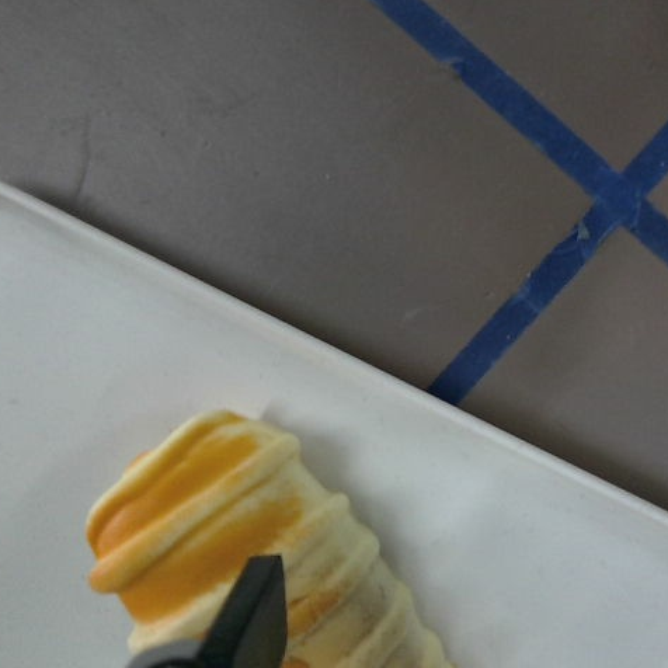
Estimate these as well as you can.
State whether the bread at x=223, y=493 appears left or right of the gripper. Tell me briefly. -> Compared with the jaws, the bread at x=223, y=493 is off to the left.
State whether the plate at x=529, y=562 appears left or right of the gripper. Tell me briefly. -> Compared with the jaws, the plate at x=529, y=562 is off to the right.
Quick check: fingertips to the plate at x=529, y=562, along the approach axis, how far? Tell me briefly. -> Along the tool axis, the plate at x=529, y=562 sits beyond the tool tip by 0.033 m.
